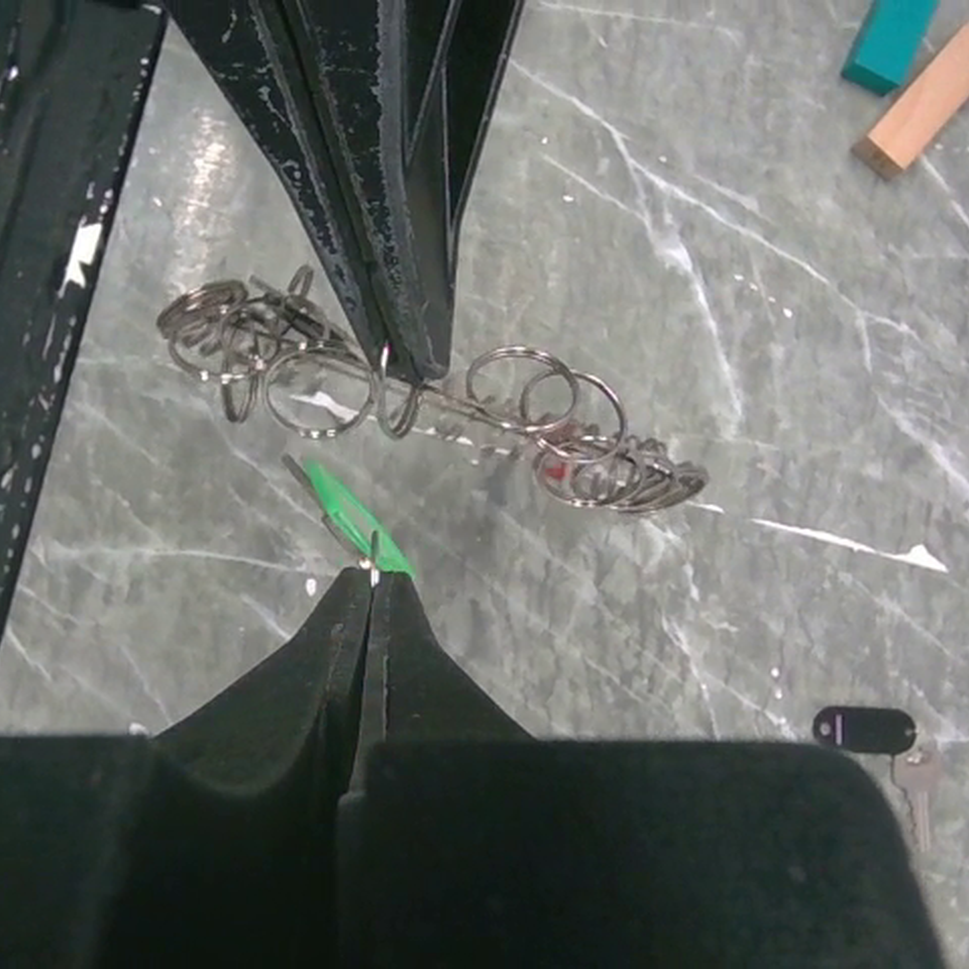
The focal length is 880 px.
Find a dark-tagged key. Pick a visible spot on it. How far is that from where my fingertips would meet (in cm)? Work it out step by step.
Where the fingertips would meet: at (373, 590), depth ≈ 14.9 cm
Dark-tagged key: at (852, 727), depth ≈ 42.1 cm
Ahead = object depth − fingertip depth = 42.1 − 14.9 = 27.2 cm
Right of the fingertips ≈ 22.2 cm
Down from the fingertips ≈ 10.1 cm
Straight-line distance = √(ahead² + right² + down²) = √(27.2² + 22.2² + 10.1²) = 36.5 cm
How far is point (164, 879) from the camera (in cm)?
3.7
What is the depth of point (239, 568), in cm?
41.3
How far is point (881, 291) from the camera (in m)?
0.424
